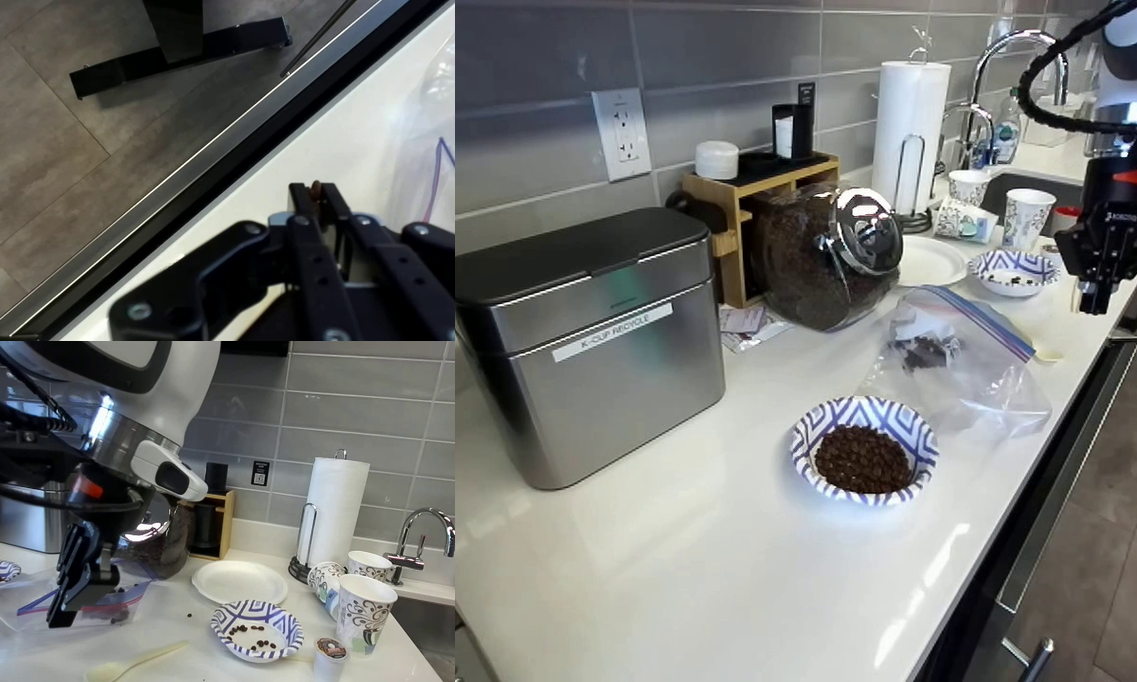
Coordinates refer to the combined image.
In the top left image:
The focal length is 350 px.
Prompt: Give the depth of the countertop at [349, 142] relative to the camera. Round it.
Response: about 27 cm

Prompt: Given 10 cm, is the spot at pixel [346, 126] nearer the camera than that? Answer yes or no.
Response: no

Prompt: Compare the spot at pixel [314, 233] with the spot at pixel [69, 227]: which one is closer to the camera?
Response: the spot at pixel [314, 233]

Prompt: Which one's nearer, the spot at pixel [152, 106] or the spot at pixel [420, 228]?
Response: the spot at pixel [420, 228]

